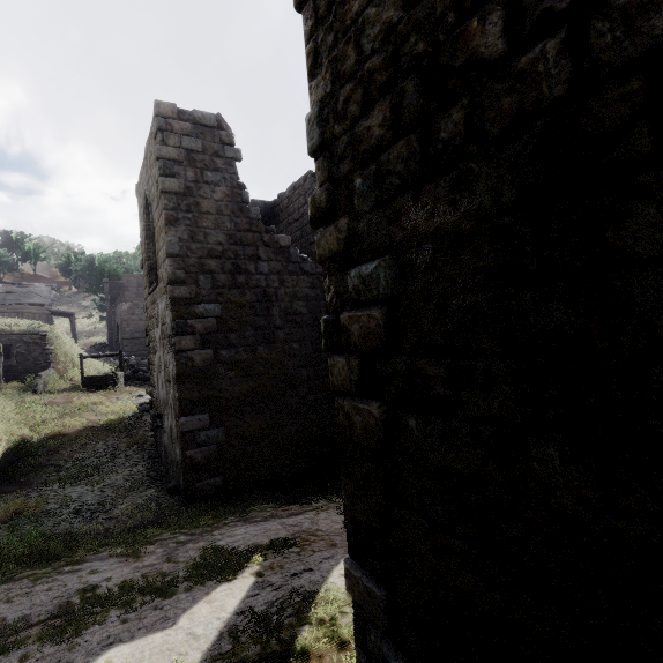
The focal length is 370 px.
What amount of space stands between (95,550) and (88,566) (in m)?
0.60

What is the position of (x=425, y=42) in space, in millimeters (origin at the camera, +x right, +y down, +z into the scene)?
(650, -1997, 2462)

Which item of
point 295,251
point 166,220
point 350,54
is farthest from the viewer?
point 295,251

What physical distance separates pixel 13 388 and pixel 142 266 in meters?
11.4

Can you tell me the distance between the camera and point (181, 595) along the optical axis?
228 inches

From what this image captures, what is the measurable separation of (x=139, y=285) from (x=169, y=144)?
1589 inches

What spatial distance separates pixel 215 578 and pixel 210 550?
82 centimetres

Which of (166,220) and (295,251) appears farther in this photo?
(295,251)

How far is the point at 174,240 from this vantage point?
9.75m

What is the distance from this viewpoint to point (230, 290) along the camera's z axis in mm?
10485

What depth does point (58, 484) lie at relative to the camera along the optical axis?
11.2m

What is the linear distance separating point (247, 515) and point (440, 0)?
9249mm

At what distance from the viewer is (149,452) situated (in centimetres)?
1427

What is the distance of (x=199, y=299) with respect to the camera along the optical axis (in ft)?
32.9

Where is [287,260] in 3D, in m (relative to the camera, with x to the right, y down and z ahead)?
(-1.36, -2.23, 11.44)

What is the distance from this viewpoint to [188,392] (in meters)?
9.80

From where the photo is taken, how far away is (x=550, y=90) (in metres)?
1.79

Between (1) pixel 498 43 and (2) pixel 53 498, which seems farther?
(2) pixel 53 498

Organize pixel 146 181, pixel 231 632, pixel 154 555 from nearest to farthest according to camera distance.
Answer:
pixel 231 632 → pixel 154 555 → pixel 146 181

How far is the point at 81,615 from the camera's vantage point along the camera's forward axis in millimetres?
5298

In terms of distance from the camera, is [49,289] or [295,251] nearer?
[295,251]

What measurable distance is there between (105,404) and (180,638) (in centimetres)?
1606

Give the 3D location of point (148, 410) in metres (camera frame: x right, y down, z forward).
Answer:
(-8.89, 3.81, 18.50)
